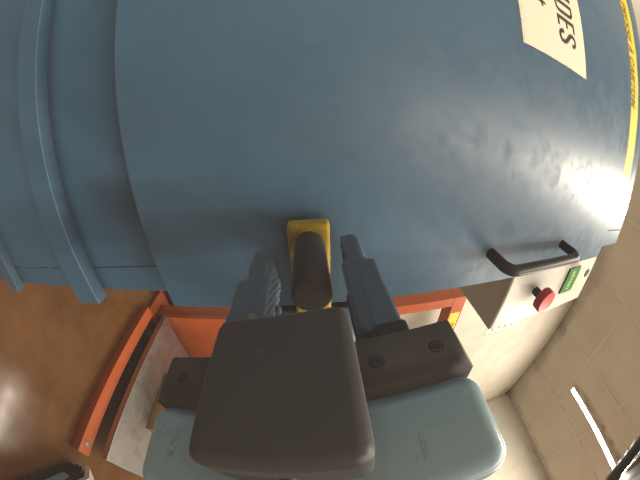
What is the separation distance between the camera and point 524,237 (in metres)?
0.208

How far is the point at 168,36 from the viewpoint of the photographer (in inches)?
4.37

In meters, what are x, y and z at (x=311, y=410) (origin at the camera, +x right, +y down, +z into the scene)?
(-0.001, 0.027, 0.034)

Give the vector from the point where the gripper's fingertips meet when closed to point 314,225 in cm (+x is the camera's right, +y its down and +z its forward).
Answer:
(0.3, -2.3, 1.4)

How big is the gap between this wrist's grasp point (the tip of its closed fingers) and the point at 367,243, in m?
0.062

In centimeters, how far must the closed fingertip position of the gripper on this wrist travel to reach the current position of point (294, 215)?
4.2

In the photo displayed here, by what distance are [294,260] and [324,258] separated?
1.8cm

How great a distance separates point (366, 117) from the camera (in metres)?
0.152

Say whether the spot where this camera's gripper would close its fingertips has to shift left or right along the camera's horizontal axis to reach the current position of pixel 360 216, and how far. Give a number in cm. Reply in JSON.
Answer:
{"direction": "right", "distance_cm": 3.8}

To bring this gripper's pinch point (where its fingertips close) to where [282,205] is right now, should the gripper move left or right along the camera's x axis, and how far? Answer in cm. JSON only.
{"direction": "left", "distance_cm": 2.0}

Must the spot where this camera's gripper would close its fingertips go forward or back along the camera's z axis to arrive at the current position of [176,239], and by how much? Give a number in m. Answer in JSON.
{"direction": "forward", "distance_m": 0.029}

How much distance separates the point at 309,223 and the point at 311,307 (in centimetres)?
6.3

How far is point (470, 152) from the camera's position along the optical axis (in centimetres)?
16.5

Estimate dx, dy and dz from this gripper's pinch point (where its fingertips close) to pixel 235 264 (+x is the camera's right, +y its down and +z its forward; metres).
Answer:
(-0.063, 0.007, 0.043)

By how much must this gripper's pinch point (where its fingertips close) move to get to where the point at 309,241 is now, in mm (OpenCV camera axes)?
(1, -13, 0)

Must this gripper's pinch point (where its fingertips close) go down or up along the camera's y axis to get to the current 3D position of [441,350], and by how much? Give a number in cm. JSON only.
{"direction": "down", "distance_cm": 1.7}

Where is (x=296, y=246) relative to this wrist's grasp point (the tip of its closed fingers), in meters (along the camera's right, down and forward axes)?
(-0.008, -0.009, 0.002)

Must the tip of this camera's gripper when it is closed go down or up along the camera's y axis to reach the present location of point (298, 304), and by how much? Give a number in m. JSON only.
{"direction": "down", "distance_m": 0.021}

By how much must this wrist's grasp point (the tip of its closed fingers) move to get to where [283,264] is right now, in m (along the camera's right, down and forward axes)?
(-0.023, 0.007, 0.046)

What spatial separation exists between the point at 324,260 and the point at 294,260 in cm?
1.8
